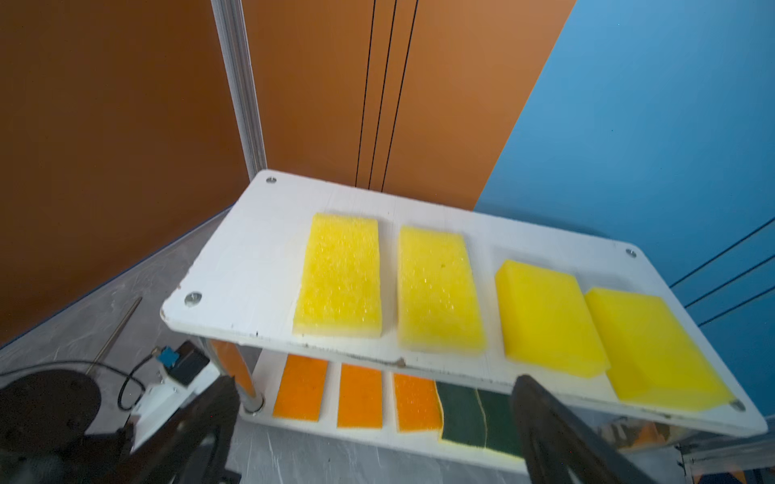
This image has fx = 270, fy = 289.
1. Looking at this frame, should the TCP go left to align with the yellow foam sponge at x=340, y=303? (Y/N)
Y.
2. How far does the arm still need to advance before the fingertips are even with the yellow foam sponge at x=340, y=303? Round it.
4 in.
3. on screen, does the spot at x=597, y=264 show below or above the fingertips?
Above.
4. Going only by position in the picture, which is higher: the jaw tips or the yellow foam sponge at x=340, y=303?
The yellow foam sponge at x=340, y=303.
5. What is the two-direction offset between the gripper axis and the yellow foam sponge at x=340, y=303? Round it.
1 in left / 2 in down.
